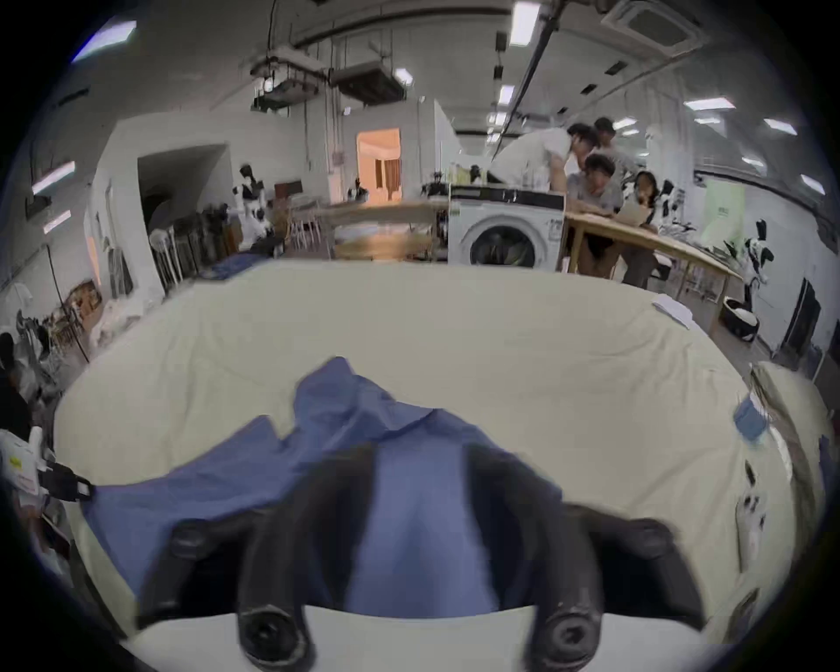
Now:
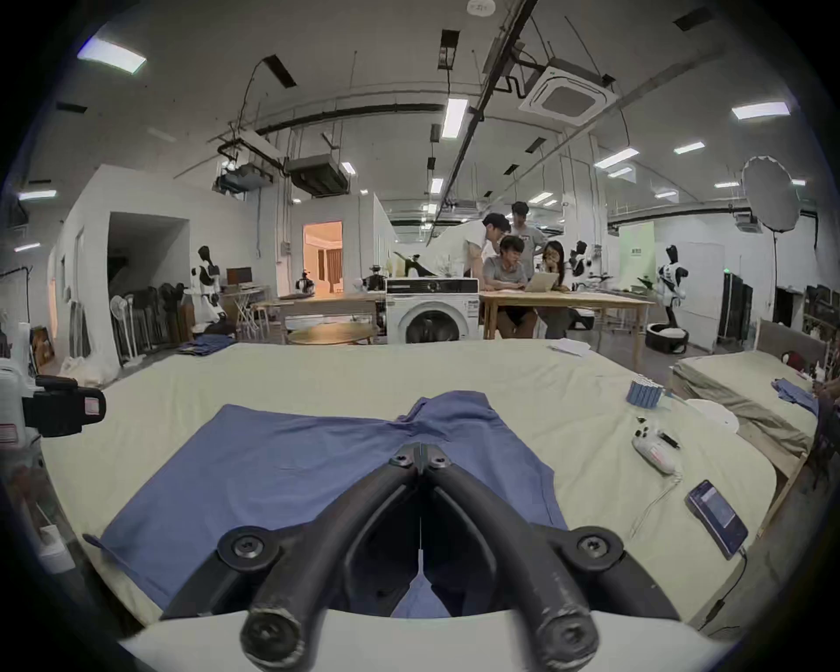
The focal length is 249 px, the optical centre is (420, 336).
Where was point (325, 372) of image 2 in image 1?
[355, 305]
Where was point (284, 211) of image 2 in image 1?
[334, 121]
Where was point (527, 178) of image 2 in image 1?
[607, 101]
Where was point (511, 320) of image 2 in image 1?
[590, 250]
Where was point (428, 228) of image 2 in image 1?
[495, 139]
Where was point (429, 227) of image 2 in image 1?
[497, 139]
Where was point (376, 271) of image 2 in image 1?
[437, 177]
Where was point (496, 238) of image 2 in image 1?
[582, 153]
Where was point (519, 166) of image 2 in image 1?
[598, 87]
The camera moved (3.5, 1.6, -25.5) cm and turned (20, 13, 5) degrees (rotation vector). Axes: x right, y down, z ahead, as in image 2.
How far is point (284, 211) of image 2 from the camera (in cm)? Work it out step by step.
In image 1: (334, 121)
Lens distortion: too large to triangulate
Estimated depth ≈ 532.0 cm
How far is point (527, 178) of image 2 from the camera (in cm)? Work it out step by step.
In image 1: (607, 101)
Lens distortion: too large to triangulate
Estimated depth ≈ 673.4 cm
